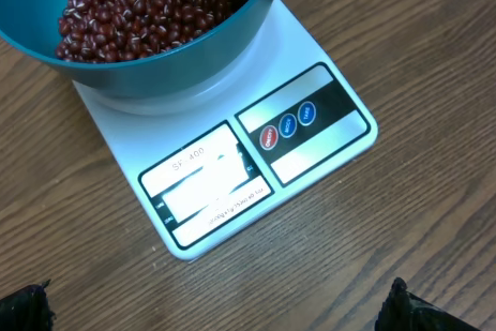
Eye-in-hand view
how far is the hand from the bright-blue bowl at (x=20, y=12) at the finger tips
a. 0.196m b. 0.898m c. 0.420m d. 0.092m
a
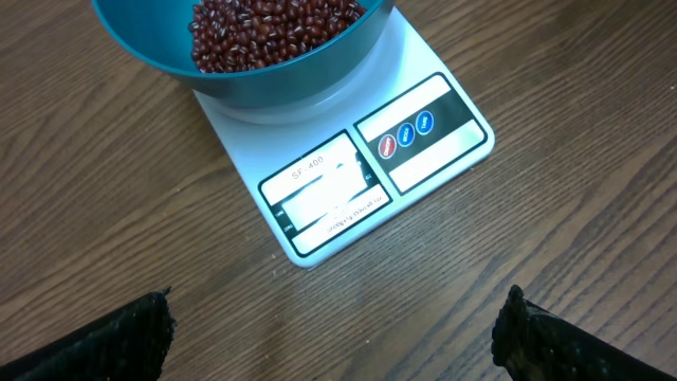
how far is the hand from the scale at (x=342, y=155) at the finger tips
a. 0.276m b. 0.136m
b
